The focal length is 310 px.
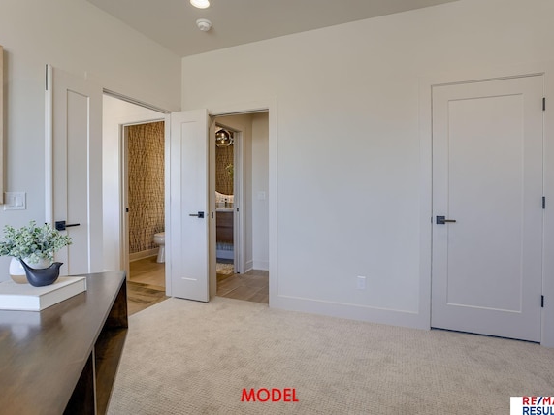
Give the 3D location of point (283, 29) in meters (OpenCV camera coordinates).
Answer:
(0.06, -1.70, 2.94)

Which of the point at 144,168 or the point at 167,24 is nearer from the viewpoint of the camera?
the point at 167,24

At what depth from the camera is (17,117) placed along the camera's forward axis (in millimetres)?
2022

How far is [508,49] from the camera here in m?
2.42

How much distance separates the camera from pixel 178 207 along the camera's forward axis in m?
3.44

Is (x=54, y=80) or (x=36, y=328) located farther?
(x=54, y=80)

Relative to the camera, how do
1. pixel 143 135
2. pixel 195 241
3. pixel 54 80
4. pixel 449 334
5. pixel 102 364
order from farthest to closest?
pixel 143 135 > pixel 195 241 > pixel 449 334 > pixel 54 80 > pixel 102 364

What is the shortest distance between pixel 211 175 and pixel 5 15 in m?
1.98

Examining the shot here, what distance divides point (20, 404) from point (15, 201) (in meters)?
1.97

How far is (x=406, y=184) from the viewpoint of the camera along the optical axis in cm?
269

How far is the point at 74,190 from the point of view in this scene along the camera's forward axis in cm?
232

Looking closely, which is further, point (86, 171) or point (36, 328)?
point (86, 171)

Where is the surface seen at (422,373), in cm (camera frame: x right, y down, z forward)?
(92, 105, 197)

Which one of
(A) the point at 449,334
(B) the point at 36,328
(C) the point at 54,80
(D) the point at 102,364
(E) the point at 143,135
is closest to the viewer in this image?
(B) the point at 36,328

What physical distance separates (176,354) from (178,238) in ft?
4.93

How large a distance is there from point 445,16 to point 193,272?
333cm

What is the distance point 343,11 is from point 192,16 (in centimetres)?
132

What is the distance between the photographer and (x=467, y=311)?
258cm

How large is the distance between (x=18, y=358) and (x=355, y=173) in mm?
2588

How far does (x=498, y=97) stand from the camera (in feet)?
8.06

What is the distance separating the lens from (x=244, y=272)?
14.8ft

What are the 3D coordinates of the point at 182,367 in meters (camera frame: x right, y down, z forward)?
(-0.62, 1.05, 2.00)

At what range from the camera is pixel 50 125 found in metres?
2.14
